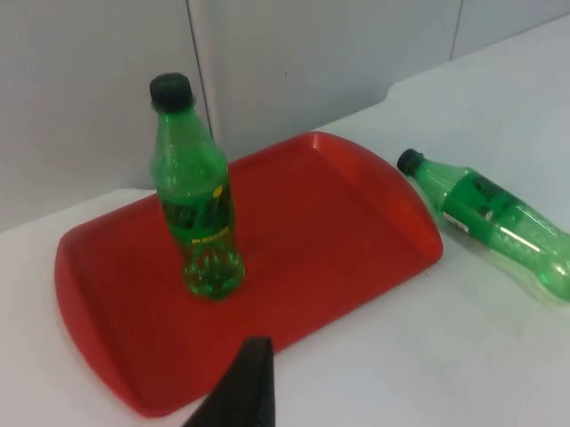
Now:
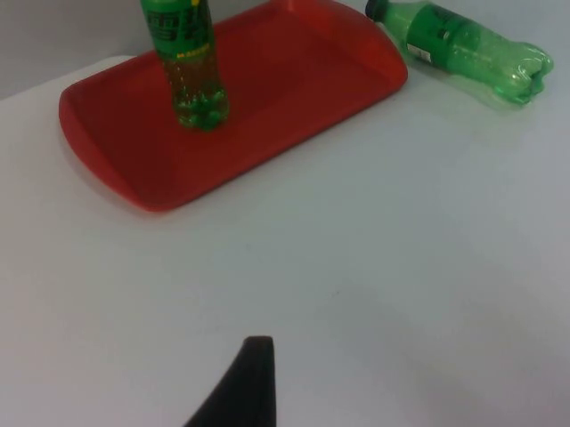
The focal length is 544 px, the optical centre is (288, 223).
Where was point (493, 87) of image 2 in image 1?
[539, 275]
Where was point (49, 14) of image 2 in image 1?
[55, 154]
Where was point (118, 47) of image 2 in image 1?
[129, 180]
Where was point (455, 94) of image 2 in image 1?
[495, 276]
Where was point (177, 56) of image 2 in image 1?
[192, 241]
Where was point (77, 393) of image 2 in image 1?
out of view
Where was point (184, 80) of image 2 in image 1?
[198, 258]
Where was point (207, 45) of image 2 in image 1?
[226, 229]
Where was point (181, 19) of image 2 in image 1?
[199, 210]
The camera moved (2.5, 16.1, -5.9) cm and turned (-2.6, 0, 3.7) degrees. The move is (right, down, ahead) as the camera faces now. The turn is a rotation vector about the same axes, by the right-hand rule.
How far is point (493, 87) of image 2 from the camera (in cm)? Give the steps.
In image 1: (539, 275)
Lens distortion: small
With the camera's turn undone = (539, 275) rotated by (2.6, 0, -3.7) degrees = (540, 234)
Shift in y = 234 - 87 = 147 px
Pixels from centre = 234 - 223 = 11 px
Depth = (focal length * move down - pixels from centre * move ahead) / shift = (544 * 16.1 - 11 * (-5.9)) / 147 = (8758.4 - (-64.9)) / 147 = 8823.3 / 147 = 60.0 cm
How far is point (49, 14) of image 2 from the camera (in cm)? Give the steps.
In image 1: (55, 154)
Lens distortion: small
With the camera's turn undone = (55, 154) rotated by (2.6, 0, -3.7) degrees = (49, 144)
Shift in y = 144 - 14 = 130 px
Pixels from centre = 144 - 223 = -79 px
Depth = (focal length * move down - pixels from centre * move ahead) / shift = (544 * 16.1 - (-79) * (-5.9)) / 130 = (8758.4 - 466.1) / 130 = 8292.3 / 130 = 63.8 cm
